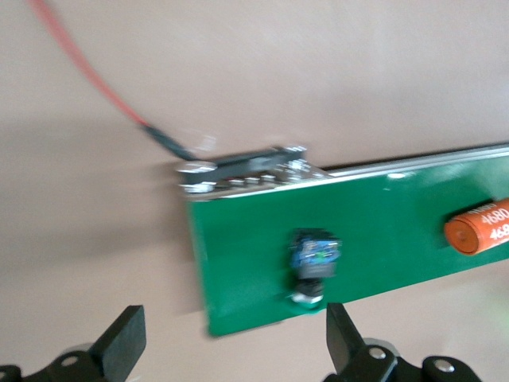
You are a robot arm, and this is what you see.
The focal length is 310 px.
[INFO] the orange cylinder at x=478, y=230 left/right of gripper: Right.
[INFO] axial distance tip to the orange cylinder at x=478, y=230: 16.1 cm.
